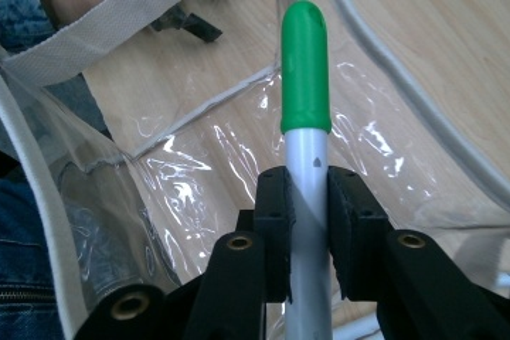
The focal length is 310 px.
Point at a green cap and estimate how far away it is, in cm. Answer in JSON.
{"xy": [303, 60], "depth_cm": 11.6}
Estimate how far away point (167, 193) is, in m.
0.32
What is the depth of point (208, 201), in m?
0.32
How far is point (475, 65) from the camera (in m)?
0.35
